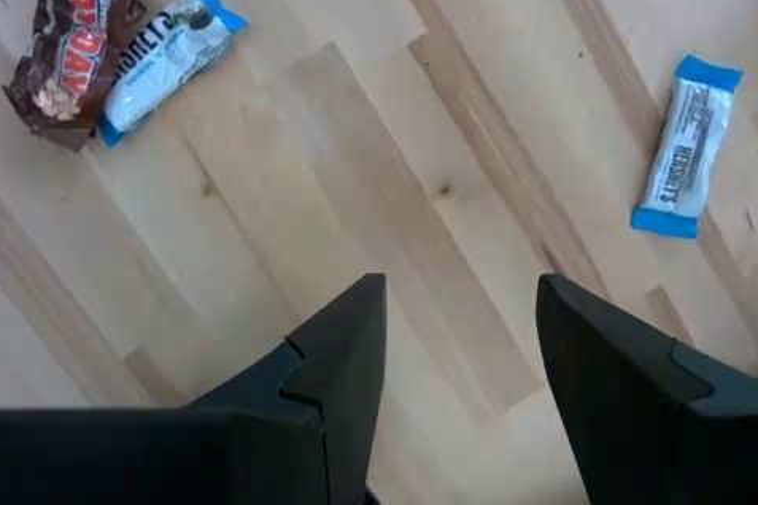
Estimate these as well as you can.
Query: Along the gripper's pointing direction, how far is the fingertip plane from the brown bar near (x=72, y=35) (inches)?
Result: 5.5 in
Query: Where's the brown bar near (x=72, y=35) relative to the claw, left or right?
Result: left
